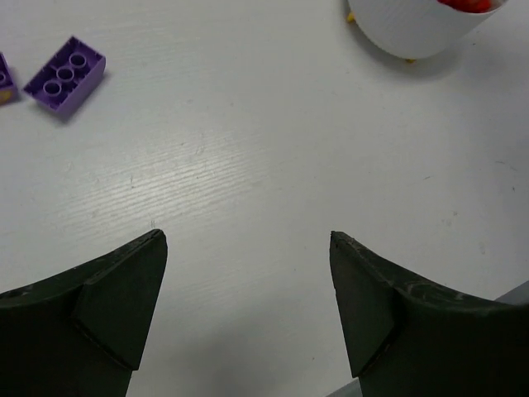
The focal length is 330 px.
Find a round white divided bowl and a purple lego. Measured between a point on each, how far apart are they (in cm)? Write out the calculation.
Round white divided bowl: pixel (412, 29), depth ≈ 31.7 cm
Purple lego: pixel (72, 74), depth ≈ 26.8 cm
Gap in the image plane ≈ 31.4 cm
Depth gap = 31.7 - 26.8 = 4.9 cm
Total distance = √(gap in the image plane² + depth gap²) = √(31.4² + 4.9²) = 31.8 cm
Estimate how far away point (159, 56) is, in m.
0.310
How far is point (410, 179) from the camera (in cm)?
36.1
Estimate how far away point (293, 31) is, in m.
0.354
